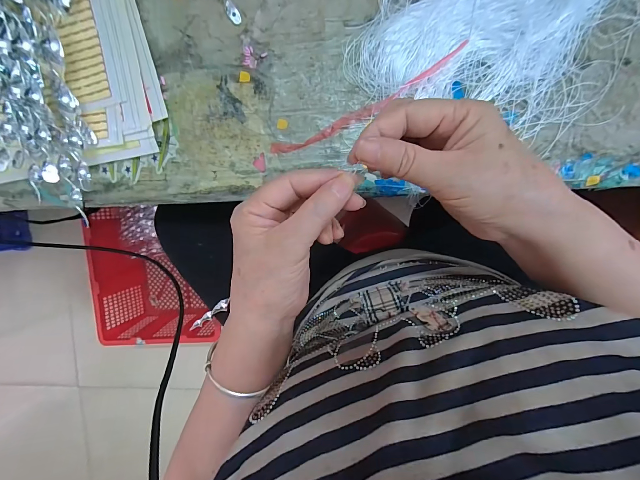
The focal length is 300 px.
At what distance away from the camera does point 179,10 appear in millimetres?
318

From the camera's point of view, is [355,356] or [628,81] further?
[628,81]

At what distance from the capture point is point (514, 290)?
0.672ft

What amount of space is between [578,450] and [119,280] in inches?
42.16

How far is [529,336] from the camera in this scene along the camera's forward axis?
0.577 feet

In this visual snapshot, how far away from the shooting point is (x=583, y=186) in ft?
1.015

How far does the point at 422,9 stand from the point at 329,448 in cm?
36.7

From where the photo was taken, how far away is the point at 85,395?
115.8 cm

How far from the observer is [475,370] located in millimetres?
175

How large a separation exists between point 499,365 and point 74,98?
1.441 feet

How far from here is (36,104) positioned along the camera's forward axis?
29.0 cm

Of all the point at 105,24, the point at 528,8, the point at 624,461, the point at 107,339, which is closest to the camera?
the point at 624,461

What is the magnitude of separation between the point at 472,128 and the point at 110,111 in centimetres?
34.9

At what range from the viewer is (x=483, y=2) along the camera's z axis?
0.284 metres

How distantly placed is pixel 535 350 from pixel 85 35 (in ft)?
1.603

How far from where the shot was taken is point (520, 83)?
0.292 metres

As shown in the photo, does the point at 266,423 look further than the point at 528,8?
No

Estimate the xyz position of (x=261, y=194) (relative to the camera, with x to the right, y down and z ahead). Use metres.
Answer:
(-0.039, -0.030, 0.199)

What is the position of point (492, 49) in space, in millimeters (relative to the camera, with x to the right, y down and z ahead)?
(164, -181, 289)

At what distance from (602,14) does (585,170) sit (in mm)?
143

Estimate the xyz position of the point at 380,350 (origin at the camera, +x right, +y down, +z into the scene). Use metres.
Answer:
(0.039, 0.072, 0.197)

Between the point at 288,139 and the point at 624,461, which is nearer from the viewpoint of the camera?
the point at 624,461

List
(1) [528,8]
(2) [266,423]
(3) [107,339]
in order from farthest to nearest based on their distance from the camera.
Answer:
(3) [107,339] → (1) [528,8] → (2) [266,423]
